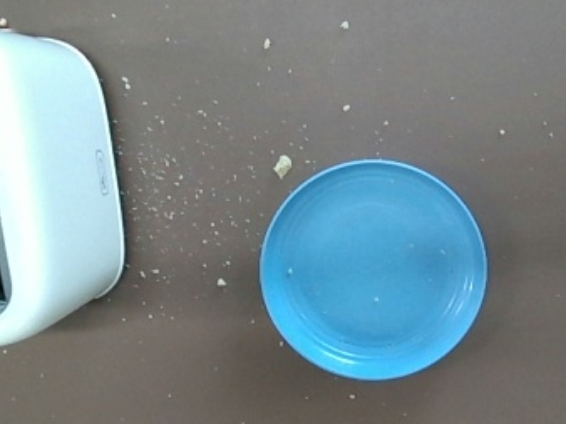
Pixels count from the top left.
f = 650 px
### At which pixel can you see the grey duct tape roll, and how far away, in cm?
I can't answer that: there isn't a grey duct tape roll in the photo.

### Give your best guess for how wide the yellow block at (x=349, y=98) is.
I don't see the yellow block anywhere in the frame.

